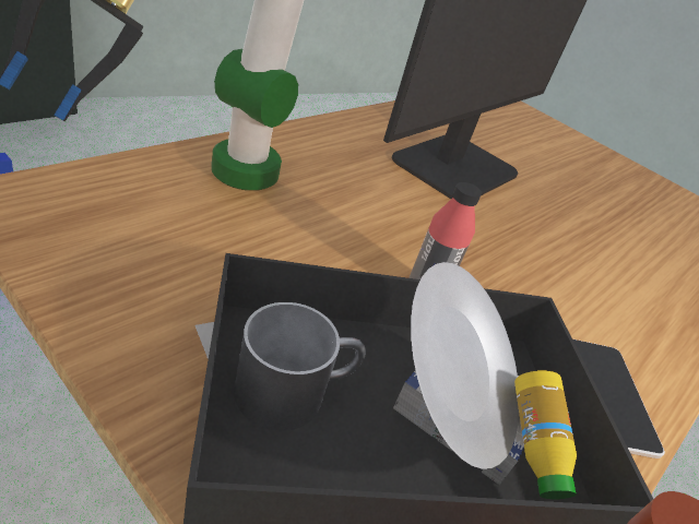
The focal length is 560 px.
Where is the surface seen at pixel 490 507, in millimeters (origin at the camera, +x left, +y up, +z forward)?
(-110, -190, 434)

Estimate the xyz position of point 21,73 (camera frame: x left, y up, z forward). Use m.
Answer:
(1.417, 0.814, 2.415)

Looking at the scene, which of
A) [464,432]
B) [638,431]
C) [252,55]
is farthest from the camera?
[252,55]

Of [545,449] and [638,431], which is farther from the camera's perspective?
[638,431]

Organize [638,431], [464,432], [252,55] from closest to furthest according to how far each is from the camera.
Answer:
[464,432], [638,431], [252,55]

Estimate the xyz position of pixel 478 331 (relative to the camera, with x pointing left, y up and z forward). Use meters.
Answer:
(-0.127, -0.068, 0.550)

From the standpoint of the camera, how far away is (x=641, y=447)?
603 millimetres

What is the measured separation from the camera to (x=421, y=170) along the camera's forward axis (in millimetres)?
978

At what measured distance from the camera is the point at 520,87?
104.3 centimetres

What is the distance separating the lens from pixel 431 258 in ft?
2.198

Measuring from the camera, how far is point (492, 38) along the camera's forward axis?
851 millimetres

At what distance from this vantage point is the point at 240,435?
1.665ft

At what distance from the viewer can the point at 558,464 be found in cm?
48.2

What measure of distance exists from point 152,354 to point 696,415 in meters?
0.632

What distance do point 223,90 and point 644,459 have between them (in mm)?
679

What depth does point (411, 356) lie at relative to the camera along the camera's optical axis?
0.634m

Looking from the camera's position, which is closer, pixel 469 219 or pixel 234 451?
pixel 234 451

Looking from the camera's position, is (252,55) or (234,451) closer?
(234,451)

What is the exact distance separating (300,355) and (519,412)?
22.0 cm

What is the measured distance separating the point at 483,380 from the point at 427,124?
460mm

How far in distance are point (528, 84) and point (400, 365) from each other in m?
0.691

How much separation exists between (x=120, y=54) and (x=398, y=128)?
1.281ft

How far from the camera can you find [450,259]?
664mm
